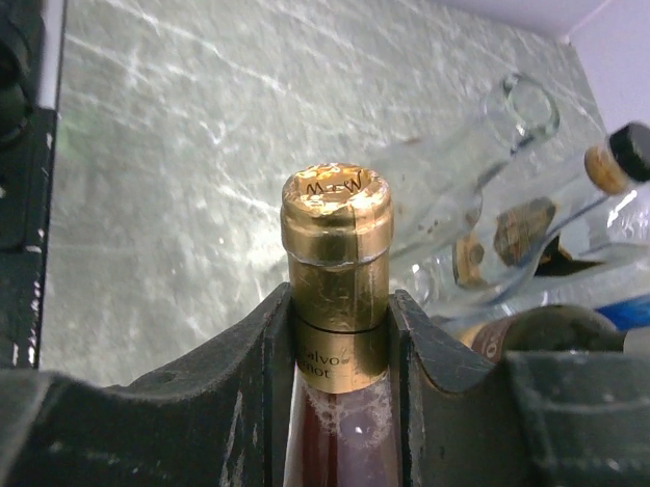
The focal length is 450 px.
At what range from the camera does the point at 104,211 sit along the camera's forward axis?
13.76 inches

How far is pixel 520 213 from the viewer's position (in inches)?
12.08

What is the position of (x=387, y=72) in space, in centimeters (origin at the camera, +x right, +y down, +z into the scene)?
(7.3, -19.9, 51.7)

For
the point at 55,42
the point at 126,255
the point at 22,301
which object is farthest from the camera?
the point at 55,42

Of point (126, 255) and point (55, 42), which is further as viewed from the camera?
point (55, 42)

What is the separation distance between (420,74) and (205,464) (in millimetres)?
547

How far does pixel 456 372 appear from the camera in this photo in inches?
2.99

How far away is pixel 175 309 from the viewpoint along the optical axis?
342 millimetres

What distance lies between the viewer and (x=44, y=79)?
370mm

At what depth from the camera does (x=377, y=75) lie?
510mm

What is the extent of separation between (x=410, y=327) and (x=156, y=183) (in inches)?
12.46

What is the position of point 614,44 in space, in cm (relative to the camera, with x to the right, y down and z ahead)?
(44.9, -31.1, 65.8)

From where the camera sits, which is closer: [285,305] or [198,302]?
[285,305]

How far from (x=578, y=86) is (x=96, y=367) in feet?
2.402

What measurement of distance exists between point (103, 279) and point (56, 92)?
158 millimetres

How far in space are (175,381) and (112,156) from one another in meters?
0.336

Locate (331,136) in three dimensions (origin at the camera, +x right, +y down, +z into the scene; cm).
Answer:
(0.7, -10.7, 45.3)

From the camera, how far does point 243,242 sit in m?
0.380

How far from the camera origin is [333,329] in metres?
0.122

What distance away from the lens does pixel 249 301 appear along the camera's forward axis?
14.33 inches

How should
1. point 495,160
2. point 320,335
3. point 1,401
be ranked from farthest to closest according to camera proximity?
point 495,160, point 320,335, point 1,401

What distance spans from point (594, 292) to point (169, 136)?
1.469ft

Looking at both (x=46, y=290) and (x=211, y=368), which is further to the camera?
(x=46, y=290)
